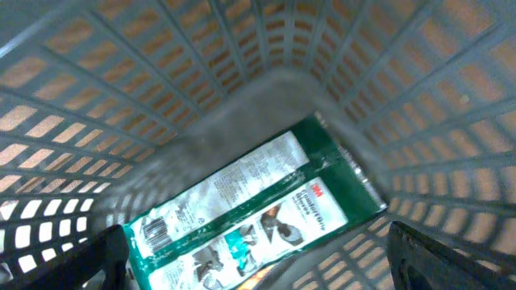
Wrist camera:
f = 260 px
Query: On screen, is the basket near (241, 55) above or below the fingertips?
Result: Above.
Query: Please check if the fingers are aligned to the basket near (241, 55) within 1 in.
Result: No.
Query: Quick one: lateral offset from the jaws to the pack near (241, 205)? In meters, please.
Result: Left by 0.022 m.
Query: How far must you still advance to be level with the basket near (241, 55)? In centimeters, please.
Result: 22.2 cm.
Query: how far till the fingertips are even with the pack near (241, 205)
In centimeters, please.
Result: 19.3 cm.
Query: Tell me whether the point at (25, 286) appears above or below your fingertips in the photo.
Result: Below.
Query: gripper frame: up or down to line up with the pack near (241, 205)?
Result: Down.
